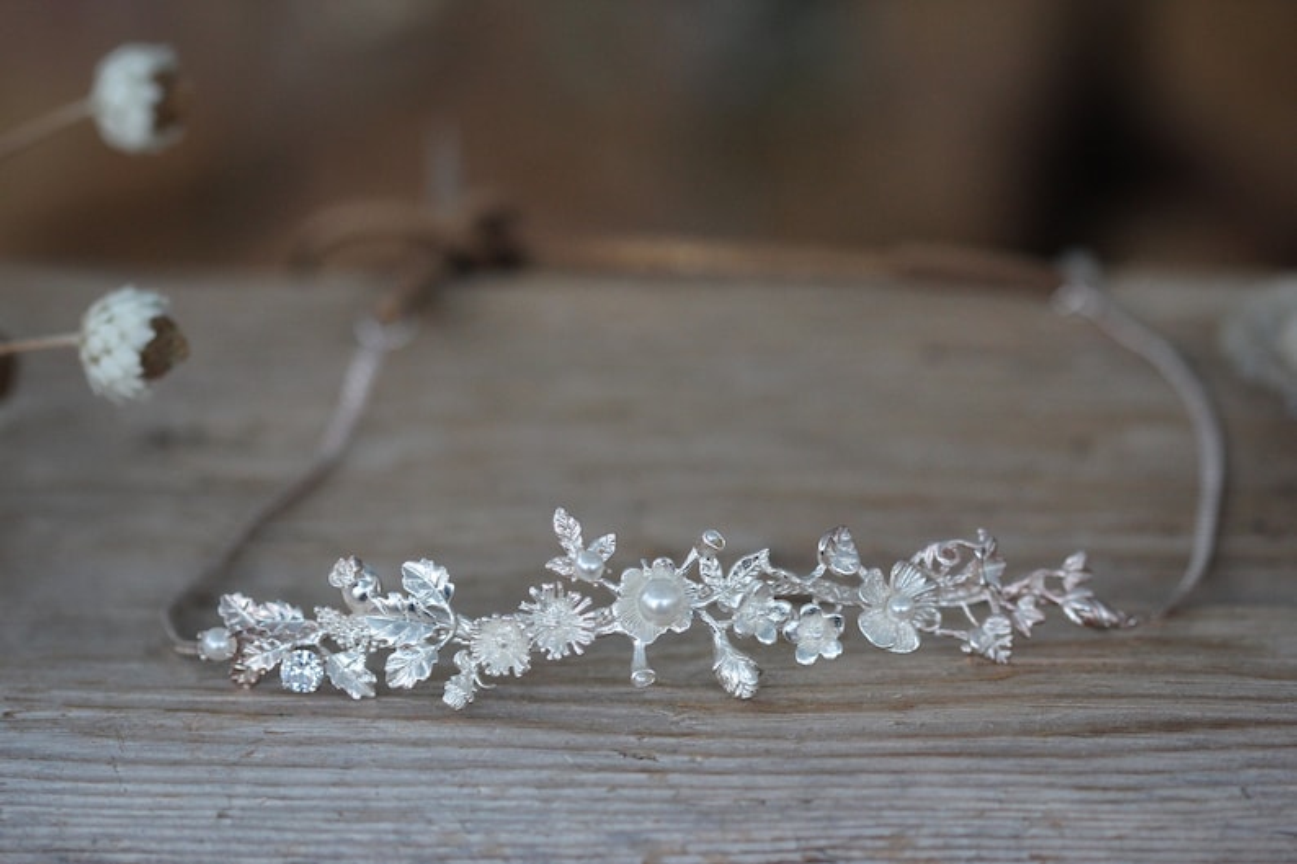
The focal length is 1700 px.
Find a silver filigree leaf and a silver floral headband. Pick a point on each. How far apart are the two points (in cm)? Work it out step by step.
Silver filigree leaf: pixel (262, 616), depth ≈ 24.9 cm
Silver floral headband: pixel (690, 588), depth ≈ 24.9 cm
Offset in the image plane ≈ 6.3 cm
Depth offset = 24.9 - 24.9 = 0.0 cm
Straight-line distance = √(offset in the image plane² + depth offset²) = √(6.3² + 0.0²) = 6.3 cm
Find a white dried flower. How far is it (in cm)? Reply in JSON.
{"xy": [129, 343], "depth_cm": 25.9}
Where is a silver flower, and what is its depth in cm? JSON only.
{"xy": [897, 608], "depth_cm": 25.3}
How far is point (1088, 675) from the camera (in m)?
0.25
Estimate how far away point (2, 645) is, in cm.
26.1
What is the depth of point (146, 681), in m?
0.25
